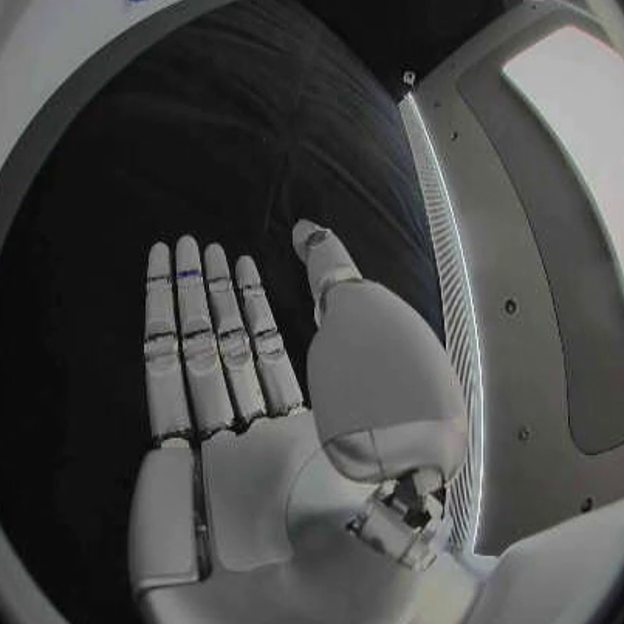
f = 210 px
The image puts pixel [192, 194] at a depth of 53 cm.
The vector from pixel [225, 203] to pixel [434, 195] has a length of 182 cm.
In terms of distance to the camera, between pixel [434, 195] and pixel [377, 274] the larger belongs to pixel [434, 195].
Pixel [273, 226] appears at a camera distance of 67 cm.
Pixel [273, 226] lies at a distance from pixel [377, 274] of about 53 cm.
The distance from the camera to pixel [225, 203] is 59 cm.
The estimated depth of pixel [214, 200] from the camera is 57 cm.
